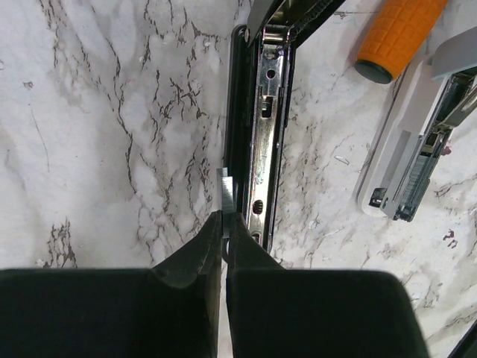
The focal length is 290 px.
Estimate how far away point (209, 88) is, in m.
0.162
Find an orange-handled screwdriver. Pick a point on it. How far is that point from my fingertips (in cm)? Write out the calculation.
Where the fingertips would meet: at (227, 219), depth ≈ 14.9 cm
Orange-handled screwdriver: at (403, 24), depth ≈ 14.0 cm
Ahead = object depth - fingertip depth = 14.0 - 14.9 = -0.9 cm
Right of the fingertips ≈ 8.5 cm
Down from the fingertips ≈ -9.5 cm
Straight-line distance = sqrt(ahead^2 + right^2 + down^2) = sqrt((-0.9)^2 + 8.5^2 + (-9.5)^2) = 12.8 cm
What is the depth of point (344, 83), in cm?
17.3
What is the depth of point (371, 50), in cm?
14.6
